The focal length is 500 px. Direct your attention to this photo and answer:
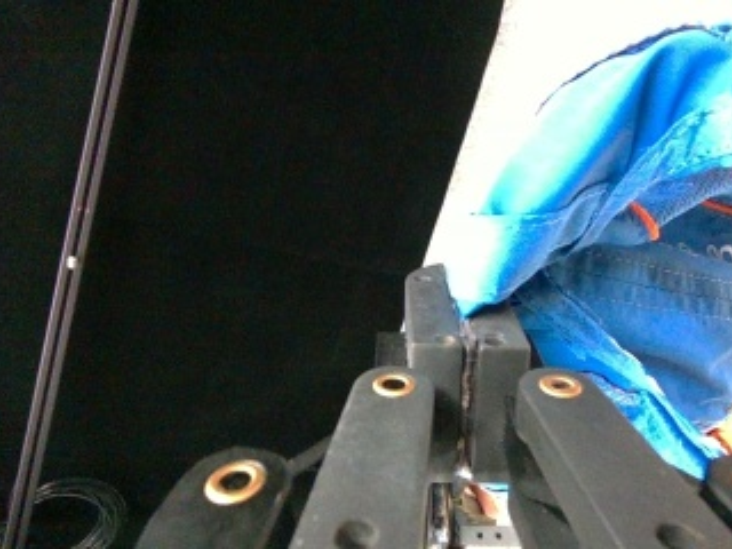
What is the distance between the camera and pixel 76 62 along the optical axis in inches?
34.38

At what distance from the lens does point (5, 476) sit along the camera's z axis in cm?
110.4

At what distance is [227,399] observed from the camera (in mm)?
1275

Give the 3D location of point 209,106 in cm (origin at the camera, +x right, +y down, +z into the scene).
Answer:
(-30.4, -32.9, 99.6)

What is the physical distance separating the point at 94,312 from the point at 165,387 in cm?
24.7

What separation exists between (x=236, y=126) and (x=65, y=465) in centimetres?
85.8

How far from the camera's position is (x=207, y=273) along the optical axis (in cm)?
112.6

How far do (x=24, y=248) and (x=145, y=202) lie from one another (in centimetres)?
21.9

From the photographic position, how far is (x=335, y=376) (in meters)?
1.363

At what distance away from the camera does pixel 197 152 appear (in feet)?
3.348

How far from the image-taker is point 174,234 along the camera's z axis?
106.7 cm

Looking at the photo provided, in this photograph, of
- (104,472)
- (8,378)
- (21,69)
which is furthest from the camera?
(104,472)

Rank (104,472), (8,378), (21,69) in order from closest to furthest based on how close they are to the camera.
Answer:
(21,69)
(8,378)
(104,472)

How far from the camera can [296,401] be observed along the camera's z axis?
1.351 m

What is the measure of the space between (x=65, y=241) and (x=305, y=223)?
46.8 cm

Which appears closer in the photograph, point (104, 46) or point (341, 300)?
point (104, 46)

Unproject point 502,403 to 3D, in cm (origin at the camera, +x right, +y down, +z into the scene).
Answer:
(2.3, 2.2, 8.2)

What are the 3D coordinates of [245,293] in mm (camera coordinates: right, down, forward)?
(-276, 45, 1181)

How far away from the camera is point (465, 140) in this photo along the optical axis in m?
1.193

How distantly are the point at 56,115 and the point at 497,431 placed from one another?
1.023 m

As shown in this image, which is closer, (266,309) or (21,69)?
(21,69)

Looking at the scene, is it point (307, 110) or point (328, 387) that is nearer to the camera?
point (307, 110)

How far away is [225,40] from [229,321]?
1.979 feet
